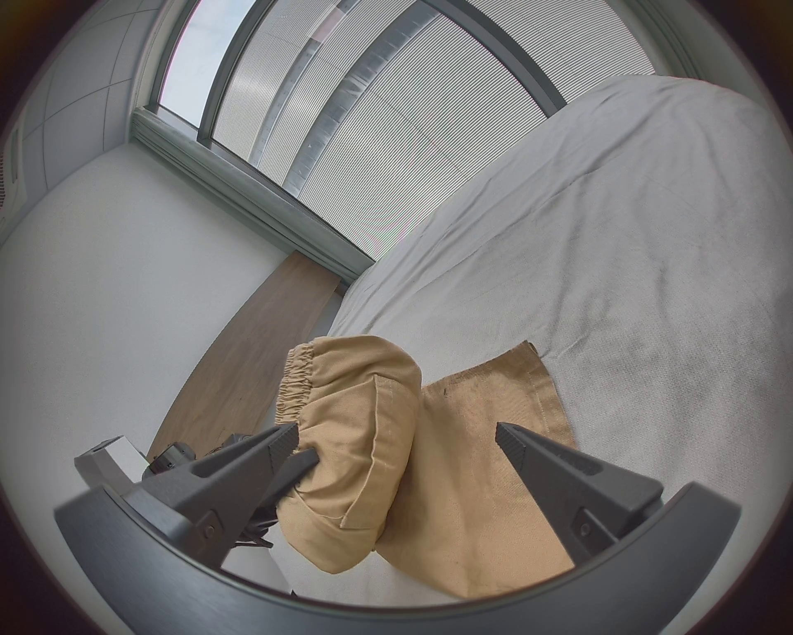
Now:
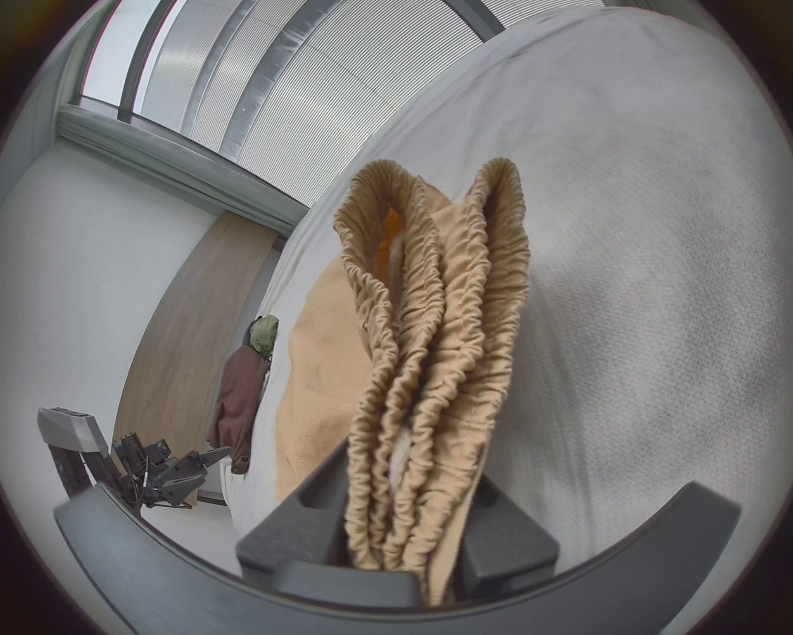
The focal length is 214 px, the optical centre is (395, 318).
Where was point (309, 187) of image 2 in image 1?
[371, 236]
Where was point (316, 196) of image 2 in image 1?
[381, 249]
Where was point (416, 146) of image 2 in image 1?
[504, 265]
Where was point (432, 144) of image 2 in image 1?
[521, 272]
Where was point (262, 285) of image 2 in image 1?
[322, 326]
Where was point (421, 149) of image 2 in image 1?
[510, 273]
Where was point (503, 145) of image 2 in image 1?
[586, 319]
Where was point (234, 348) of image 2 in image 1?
hidden
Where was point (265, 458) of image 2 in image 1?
hidden
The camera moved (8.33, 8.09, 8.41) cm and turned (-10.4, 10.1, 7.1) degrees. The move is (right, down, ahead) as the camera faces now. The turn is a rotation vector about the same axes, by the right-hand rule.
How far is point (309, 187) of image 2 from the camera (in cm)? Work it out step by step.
Same point in image 1: (371, 236)
Lens distortion: too large to triangulate
Depth ≈ 111.3 cm
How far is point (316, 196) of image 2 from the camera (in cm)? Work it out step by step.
Same point in image 1: (381, 249)
Lens distortion: too large to triangulate
Depth ≈ 116.5 cm
